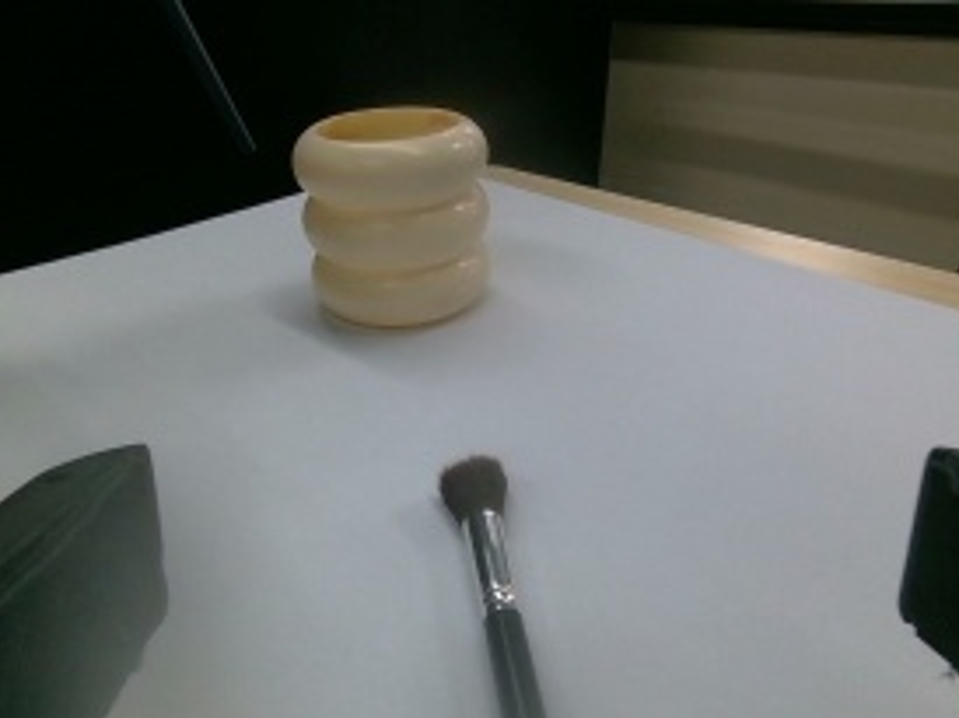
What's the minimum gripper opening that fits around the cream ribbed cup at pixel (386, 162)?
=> 9.6 cm
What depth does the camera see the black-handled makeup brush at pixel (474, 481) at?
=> 27.7 cm
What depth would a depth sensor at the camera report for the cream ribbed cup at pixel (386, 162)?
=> 36.2 cm
